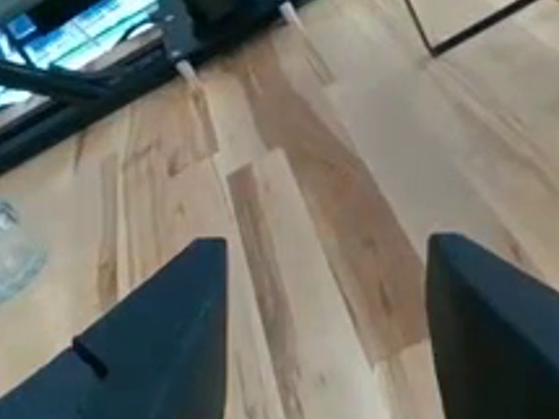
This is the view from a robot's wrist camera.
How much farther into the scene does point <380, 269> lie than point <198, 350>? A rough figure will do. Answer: 361 millimetres.
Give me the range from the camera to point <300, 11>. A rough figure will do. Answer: 758 millimetres.
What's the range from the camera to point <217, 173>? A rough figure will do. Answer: 603 millimetres.
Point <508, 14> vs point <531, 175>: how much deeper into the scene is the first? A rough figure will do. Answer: 133 millimetres.
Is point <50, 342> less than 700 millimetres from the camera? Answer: Yes.
